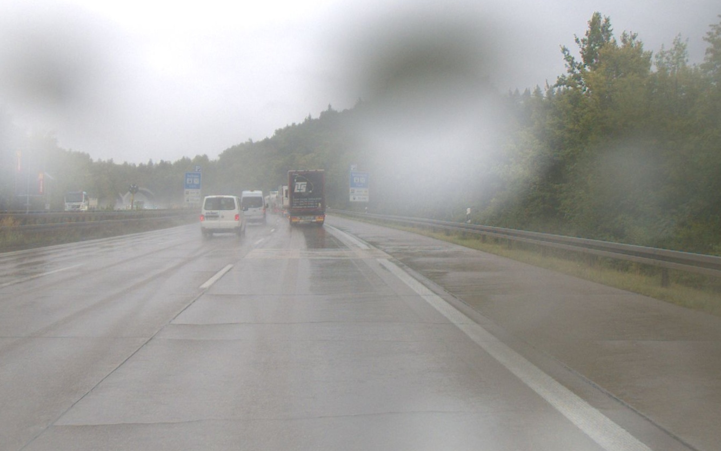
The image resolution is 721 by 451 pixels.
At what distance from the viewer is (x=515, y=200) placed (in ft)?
142

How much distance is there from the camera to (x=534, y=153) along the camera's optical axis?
4047 centimetres

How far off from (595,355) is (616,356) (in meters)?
0.21

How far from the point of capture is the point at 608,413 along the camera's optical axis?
21.7ft

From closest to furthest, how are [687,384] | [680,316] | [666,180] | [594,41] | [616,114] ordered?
[687,384] → [680,316] → [666,180] → [616,114] → [594,41]

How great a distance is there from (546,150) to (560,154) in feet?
20.3

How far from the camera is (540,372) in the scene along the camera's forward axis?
818cm

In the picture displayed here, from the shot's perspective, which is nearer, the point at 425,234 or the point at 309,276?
the point at 425,234

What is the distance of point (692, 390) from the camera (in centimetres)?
743

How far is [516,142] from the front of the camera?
161 ft

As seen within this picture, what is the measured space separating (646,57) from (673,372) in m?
28.6

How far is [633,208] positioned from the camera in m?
28.5

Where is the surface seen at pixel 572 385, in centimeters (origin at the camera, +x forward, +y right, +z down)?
(764, 183, 132)

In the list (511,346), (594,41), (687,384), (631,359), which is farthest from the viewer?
(594,41)

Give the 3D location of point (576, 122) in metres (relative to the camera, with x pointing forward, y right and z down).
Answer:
(38.50, 9.47, -4.31)

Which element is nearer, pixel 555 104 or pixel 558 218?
pixel 555 104

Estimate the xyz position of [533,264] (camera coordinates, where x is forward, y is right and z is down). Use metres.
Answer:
(22.48, 4.42, 0.93)

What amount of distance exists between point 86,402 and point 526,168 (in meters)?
38.7

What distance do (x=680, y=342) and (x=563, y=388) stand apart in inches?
125

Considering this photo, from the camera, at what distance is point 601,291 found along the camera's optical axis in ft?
50.2

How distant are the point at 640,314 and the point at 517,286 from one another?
3.95 meters

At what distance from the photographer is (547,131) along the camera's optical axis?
124 feet

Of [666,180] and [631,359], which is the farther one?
[666,180]
